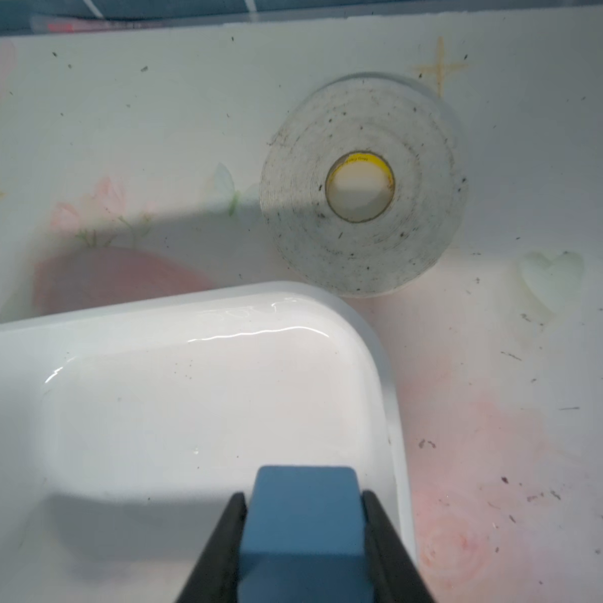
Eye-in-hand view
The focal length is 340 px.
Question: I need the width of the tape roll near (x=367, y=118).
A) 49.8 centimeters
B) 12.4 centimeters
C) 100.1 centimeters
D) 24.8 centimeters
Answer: B)

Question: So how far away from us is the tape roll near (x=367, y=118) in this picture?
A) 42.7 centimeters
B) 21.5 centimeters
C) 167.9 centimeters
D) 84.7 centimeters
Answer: B)

